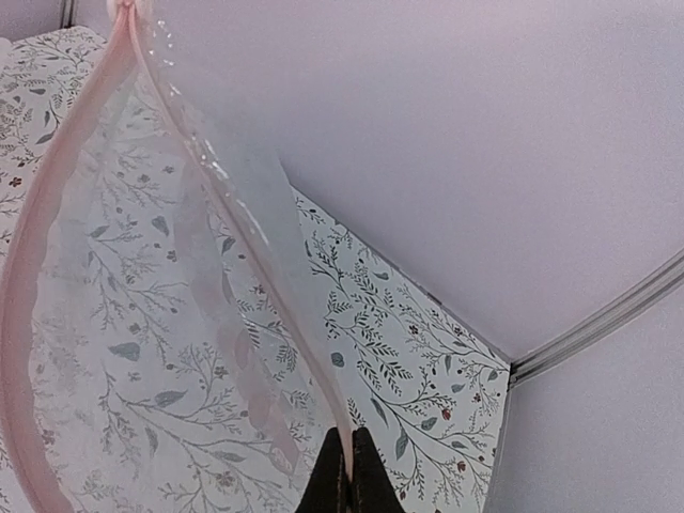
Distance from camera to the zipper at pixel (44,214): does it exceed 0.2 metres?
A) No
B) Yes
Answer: B)
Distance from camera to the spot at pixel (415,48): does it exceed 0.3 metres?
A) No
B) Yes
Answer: B)
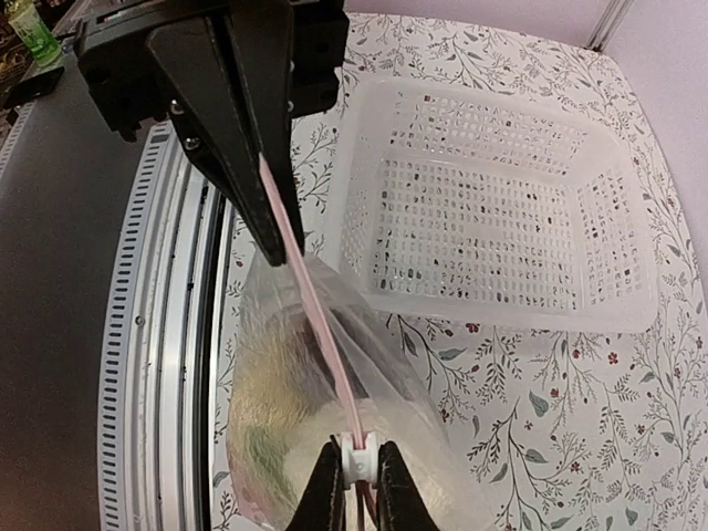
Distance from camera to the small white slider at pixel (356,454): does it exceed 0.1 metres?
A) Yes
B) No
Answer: B)
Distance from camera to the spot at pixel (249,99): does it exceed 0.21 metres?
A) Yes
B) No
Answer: B)
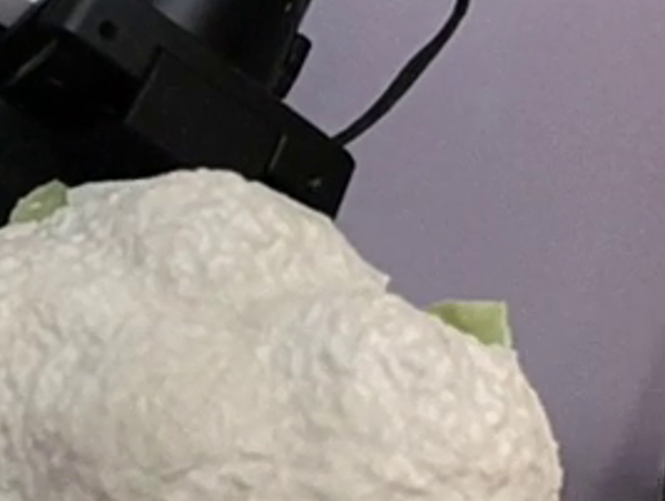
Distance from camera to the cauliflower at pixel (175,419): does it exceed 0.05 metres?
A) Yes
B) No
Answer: A)
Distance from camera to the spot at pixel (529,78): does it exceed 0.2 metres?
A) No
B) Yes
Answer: B)
